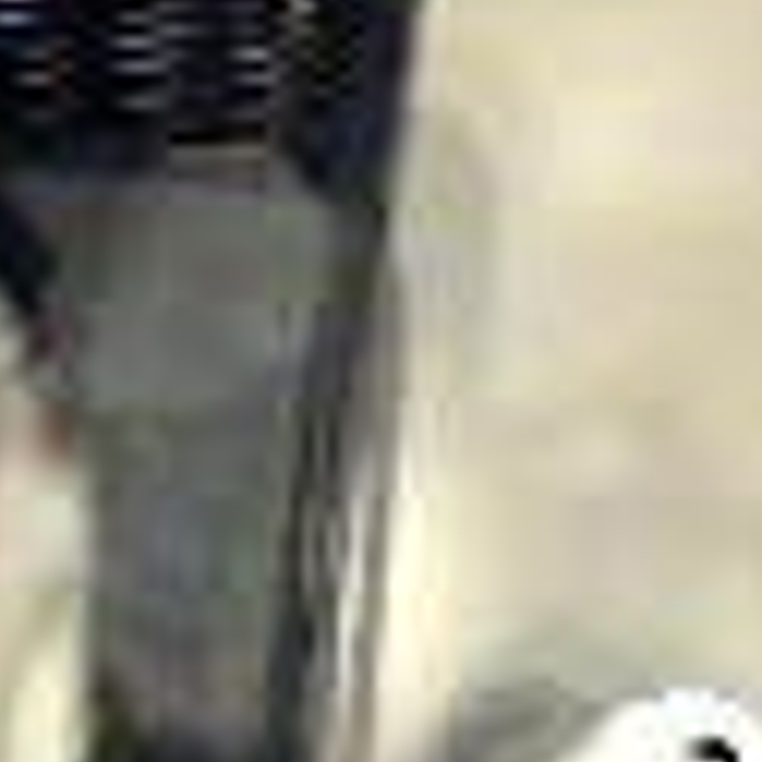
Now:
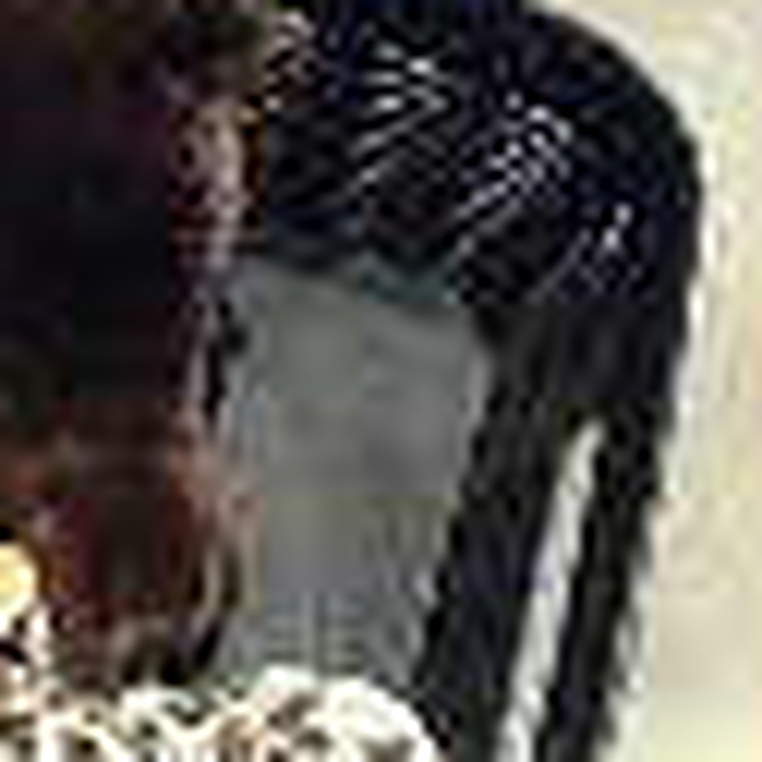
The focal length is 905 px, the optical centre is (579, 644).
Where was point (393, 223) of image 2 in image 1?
[196, 89]
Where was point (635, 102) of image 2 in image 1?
out of view
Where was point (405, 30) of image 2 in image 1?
out of view
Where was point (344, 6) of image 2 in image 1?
out of view
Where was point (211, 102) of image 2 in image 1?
out of view
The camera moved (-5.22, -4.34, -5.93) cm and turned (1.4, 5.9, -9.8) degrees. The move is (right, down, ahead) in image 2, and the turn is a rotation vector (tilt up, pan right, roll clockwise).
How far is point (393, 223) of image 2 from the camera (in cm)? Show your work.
Match in image 1: (196, 89)
Lens distortion: too large to triangulate
Depth by eye ≈ 30.7 cm
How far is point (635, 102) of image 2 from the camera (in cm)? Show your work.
Match in image 1: out of view, so can't triangulate
Depth by eye ≈ 23.0 cm
